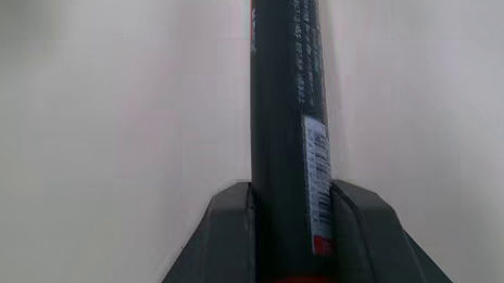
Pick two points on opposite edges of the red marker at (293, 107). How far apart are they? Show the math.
Actual size: about 1.6 cm
Edges: (251, 110), (325, 106)
Size in the image = sqrt((325 - 251)^2 + (110 - 106)^2) = 74 px
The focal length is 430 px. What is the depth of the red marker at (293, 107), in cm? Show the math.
Depth = focal length * actual size / size in the image = 430 * 1.6 / 74 = 9.3 cm
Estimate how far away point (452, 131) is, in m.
0.144
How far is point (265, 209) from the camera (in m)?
0.085
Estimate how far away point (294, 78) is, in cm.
9.3
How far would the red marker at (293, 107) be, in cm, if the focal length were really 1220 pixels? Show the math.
Depth = focal length * actual size / size in the image = 1220 * 1.6 / 74 = 26.4 cm
